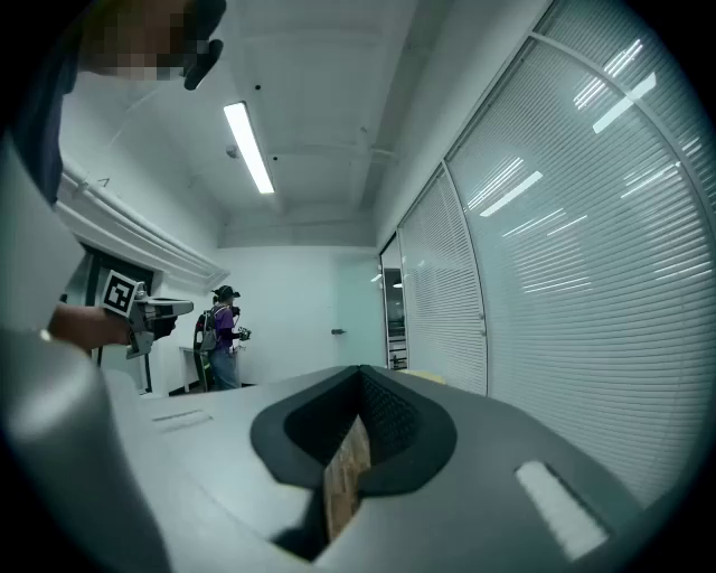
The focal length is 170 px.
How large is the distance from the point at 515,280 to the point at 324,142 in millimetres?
2439

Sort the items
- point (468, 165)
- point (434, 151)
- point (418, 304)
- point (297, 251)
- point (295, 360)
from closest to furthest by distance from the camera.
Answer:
point (468, 165) → point (434, 151) → point (418, 304) → point (295, 360) → point (297, 251)

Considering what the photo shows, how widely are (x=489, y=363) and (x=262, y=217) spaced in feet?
12.48

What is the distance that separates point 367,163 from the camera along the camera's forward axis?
6.769ft

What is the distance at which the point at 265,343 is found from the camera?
2416 millimetres

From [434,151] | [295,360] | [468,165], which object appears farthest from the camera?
[295,360]

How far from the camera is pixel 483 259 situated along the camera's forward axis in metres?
0.85

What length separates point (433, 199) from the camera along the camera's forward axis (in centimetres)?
131.5

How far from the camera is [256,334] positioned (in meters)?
2.42

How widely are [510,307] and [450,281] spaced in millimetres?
523

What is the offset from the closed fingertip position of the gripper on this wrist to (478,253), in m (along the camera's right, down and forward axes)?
(0.710, -0.232, 0.779)

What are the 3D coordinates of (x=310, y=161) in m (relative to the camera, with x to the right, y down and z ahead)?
(-0.731, -1.769, 2.090)

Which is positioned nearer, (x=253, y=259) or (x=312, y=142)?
(x=312, y=142)

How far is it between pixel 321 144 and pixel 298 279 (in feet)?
6.56

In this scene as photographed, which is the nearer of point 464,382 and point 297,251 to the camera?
point 464,382

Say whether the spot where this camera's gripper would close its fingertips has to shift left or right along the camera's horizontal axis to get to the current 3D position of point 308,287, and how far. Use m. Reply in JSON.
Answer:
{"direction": "left", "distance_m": 0.847}

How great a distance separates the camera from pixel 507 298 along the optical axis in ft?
2.28

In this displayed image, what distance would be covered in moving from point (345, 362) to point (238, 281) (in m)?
2.25

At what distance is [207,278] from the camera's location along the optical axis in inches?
96.87

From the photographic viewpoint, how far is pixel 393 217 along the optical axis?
214.0 cm

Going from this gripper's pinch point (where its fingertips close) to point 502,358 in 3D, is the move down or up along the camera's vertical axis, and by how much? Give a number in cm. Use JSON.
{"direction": "down", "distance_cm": 34.5}

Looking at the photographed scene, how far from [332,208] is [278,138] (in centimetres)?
162.4

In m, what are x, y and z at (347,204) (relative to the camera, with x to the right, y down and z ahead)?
(-0.264, -1.561, 3.142)

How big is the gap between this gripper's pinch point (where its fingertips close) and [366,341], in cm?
266.0

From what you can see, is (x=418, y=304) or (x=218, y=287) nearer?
(x=418, y=304)

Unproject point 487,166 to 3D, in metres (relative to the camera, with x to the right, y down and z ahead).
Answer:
(0.722, -0.670, 0.713)

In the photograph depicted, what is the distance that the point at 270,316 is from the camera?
2507 millimetres
